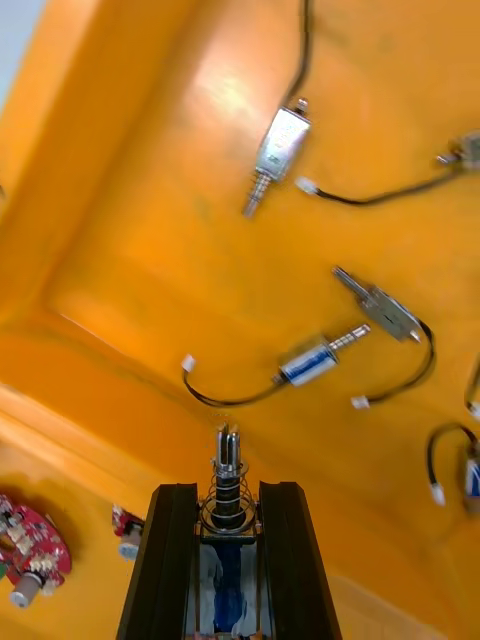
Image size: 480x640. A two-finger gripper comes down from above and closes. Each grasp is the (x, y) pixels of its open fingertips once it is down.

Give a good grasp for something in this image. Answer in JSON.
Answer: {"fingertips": [[305, 324], [337, 375]]}

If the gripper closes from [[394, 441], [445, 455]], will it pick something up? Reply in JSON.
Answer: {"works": true}

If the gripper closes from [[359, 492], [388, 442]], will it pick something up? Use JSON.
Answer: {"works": false, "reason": "slips"}

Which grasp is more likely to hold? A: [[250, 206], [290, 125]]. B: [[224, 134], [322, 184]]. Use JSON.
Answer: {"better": "B", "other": "too_narrow"}

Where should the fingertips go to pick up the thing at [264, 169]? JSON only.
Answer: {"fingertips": [[235, 148], [301, 185]]}

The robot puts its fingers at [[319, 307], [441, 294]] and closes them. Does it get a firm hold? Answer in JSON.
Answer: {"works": true}

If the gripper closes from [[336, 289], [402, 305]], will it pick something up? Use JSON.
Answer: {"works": false, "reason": "too_narrow"}

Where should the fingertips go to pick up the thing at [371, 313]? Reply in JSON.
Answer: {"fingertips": [[346, 322], [394, 271]]}

